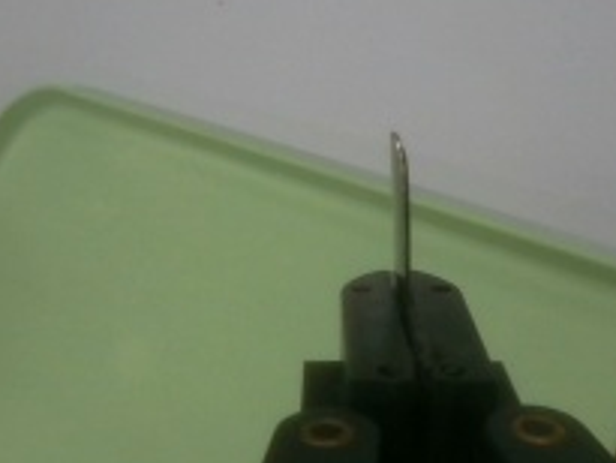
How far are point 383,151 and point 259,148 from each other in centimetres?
5.5

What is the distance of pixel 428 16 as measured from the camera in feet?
0.977

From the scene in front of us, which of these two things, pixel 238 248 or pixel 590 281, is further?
pixel 238 248

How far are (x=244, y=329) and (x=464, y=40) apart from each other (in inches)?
6.09

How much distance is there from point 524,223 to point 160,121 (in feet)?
0.586

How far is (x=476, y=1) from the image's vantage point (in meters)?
0.291

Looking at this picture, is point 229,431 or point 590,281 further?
point 229,431

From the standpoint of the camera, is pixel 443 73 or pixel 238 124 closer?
pixel 443 73

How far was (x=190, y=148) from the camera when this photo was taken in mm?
318

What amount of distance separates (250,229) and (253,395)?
7.2cm

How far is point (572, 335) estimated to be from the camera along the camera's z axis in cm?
21.8

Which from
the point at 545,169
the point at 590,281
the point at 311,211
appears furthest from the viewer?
the point at 311,211

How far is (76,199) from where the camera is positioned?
0.336 meters

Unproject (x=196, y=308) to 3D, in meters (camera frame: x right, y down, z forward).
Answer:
(-0.048, 0.033, 0.282)

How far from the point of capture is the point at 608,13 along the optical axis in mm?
263

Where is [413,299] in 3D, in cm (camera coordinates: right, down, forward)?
(1.6, 1.0, 9.9)

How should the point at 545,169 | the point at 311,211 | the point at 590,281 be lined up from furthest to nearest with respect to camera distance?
the point at 311,211, the point at 545,169, the point at 590,281

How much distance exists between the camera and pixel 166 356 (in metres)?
0.278

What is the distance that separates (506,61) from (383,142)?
6.0 cm

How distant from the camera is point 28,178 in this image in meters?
0.357

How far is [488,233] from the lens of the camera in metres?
0.238

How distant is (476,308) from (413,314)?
0.149m

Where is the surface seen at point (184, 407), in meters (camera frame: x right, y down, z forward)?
(-0.050, 0.072, 0.265)
